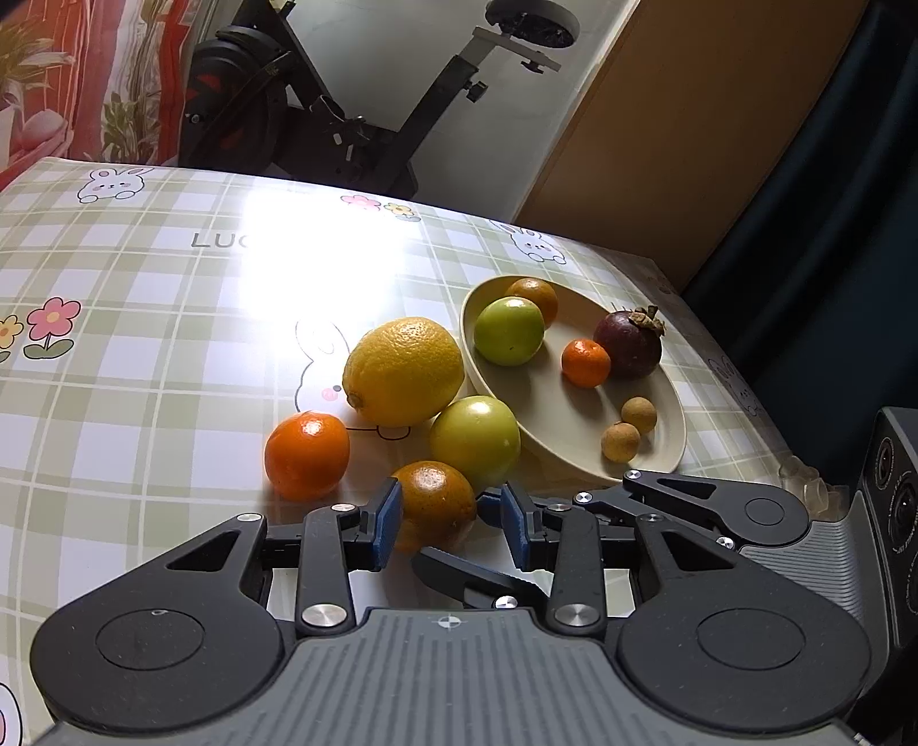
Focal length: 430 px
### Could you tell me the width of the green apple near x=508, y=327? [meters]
0.046 meters

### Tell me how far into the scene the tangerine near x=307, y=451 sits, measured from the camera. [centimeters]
17.0 centimeters

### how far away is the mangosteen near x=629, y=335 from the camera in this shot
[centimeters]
30.6 centimeters

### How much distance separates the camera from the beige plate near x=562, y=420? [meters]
0.283 meters

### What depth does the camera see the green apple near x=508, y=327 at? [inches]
10.6 inches

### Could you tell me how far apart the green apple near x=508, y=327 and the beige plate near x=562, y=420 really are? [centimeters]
7.3 centimeters

